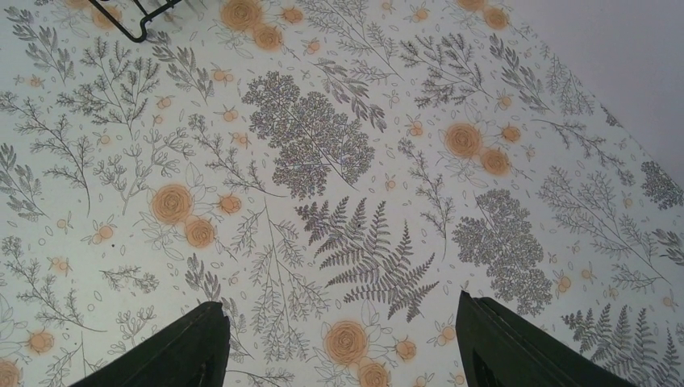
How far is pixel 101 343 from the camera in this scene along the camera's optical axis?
310 millimetres

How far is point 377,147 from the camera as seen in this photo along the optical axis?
0.362 meters

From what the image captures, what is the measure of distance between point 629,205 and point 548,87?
15.5 cm

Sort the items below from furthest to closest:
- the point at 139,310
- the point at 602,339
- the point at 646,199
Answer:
the point at 646,199
the point at 602,339
the point at 139,310

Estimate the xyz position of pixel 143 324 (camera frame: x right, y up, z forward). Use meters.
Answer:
(-0.183, -0.117, 0.315)

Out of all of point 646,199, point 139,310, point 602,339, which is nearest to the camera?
point 139,310

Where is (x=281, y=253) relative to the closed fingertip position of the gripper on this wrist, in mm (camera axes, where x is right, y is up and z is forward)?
(-62, -21, 240)

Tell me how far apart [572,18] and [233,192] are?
15.53 inches

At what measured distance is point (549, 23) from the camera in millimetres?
382

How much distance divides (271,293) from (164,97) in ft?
0.753

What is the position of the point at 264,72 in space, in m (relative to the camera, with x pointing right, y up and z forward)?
(-0.084, 0.133, 0.369)

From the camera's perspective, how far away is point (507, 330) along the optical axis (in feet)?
0.245

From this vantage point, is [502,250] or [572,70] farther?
[572,70]

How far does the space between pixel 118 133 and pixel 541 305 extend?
0.458 metres

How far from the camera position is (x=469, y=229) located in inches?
13.88

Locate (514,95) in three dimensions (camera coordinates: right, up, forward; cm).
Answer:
(19.1, 11.3, 38.4)

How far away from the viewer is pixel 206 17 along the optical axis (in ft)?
1.235

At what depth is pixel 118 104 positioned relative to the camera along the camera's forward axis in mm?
352

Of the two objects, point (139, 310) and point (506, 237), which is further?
point (506, 237)

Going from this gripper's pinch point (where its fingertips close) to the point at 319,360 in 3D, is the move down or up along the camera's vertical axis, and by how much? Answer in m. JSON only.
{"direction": "down", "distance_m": 0.118}

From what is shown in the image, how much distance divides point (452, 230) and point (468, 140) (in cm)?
9.9

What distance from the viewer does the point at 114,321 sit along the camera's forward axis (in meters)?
0.314

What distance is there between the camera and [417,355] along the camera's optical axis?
327 millimetres

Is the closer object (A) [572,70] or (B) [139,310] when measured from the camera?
(B) [139,310]

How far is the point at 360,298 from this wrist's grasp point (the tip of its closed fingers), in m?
0.246

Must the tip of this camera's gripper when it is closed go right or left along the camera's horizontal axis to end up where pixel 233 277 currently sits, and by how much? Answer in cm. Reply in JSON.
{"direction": "left", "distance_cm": 10.6}

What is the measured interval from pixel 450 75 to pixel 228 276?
0.315 metres
